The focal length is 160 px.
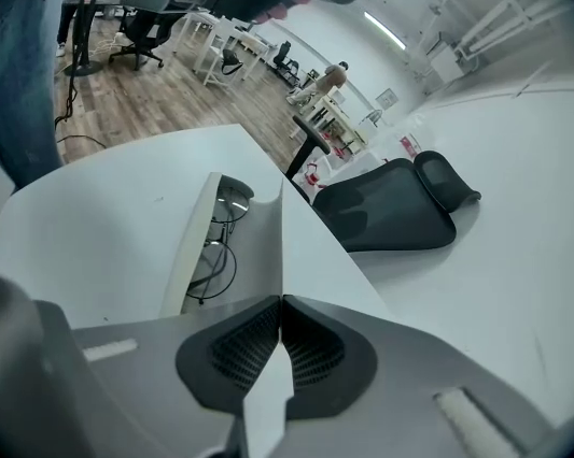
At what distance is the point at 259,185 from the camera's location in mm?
235

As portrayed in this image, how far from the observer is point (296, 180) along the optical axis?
3.429 feet

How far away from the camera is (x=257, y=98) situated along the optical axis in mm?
2250

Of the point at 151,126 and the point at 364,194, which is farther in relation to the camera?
the point at 151,126

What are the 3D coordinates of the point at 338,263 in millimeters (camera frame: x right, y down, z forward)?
(95, 65, 290)

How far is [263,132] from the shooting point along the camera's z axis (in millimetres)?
1862

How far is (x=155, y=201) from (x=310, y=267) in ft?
0.702

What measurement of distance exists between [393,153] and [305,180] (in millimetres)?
739

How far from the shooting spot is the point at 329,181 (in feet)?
4.169

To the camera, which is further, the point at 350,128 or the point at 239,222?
the point at 350,128

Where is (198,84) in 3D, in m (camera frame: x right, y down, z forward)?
(-1.111, -1.816, 1.441)

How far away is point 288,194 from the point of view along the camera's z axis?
0.907 ft

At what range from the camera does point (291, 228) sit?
0.812 ft

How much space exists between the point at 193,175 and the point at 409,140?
138.4 centimetres

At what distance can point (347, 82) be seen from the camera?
11.630 feet

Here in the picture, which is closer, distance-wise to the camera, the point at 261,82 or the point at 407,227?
the point at 407,227

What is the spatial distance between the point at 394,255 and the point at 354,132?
207.4 cm
